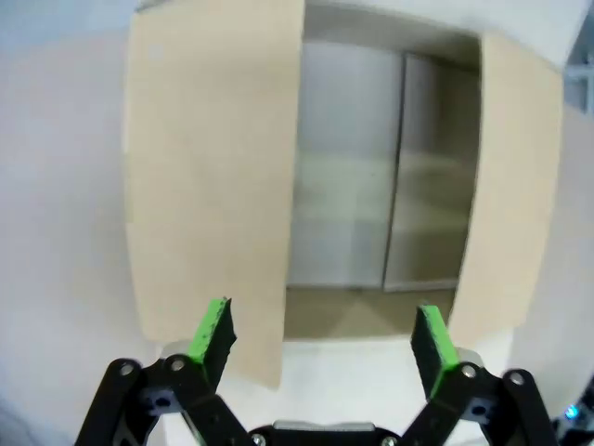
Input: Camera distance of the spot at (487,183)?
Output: Its depth is about 196 millimetres.
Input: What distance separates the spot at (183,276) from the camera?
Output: Around 208 millimetres.
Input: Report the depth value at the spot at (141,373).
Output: I'd estimate 91 millimetres.
